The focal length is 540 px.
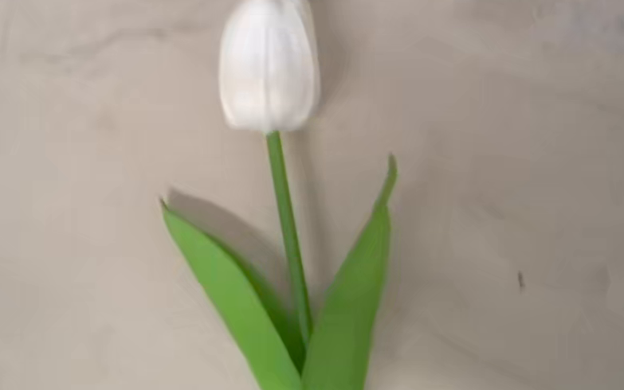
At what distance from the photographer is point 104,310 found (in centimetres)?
18.0

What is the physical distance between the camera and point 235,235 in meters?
0.19

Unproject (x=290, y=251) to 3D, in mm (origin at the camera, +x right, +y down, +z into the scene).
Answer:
(-9, 17, 178)

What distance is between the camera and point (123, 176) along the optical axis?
19.2 centimetres

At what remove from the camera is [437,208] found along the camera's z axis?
7.73 inches

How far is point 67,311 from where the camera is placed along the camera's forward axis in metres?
0.18

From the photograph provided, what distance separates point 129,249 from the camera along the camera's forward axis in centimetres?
18.5

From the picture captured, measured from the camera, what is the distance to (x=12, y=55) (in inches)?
7.93

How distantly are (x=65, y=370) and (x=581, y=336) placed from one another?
0.555 ft

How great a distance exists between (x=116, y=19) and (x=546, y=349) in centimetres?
19.0

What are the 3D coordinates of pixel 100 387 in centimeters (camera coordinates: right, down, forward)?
(-7.3, 6.1, 17.3)

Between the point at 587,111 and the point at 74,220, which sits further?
the point at 587,111

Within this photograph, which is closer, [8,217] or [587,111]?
[8,217]

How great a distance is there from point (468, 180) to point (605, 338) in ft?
0.20

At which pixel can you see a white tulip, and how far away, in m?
(269, 59), 0.170 m

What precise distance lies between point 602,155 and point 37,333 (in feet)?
0.67

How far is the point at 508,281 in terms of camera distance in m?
0.19

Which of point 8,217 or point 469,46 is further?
point 469,46
